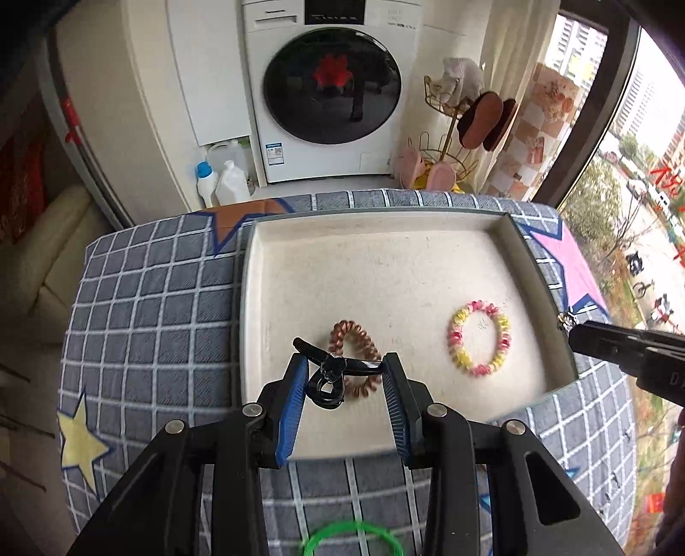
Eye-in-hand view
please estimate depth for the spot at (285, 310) 0.230 m
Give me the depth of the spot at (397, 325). 0.225 m
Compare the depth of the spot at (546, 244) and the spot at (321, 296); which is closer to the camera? The spot at (321, 296)
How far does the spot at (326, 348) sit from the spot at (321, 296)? 0.049 m
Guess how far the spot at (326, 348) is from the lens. 0.214 m
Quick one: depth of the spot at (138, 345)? 0.205 m
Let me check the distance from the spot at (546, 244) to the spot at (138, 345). 0.522 m
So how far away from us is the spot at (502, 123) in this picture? 0.635 m
